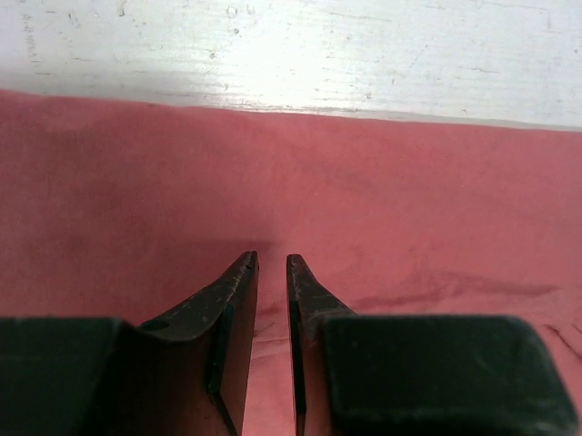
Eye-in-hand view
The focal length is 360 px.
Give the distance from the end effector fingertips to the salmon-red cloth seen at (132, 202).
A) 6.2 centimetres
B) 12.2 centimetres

A)

